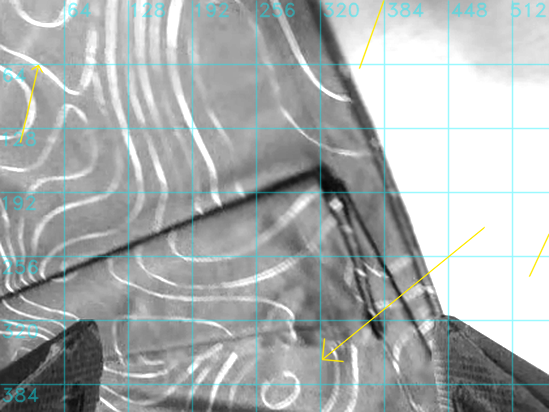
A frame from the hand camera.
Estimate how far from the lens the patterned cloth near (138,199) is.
8.5 inches
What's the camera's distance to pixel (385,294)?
7.7 inches
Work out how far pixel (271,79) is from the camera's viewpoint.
7.1 inches
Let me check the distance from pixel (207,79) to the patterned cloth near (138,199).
2.9 inches
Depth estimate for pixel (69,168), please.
8.7 inches
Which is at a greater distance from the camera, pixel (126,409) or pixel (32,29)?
Pixel (126,409)
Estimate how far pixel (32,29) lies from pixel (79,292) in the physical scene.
5.7 inches
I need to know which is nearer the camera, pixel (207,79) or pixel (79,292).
Pixel (207,79)
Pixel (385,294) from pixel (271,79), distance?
4.3 inches
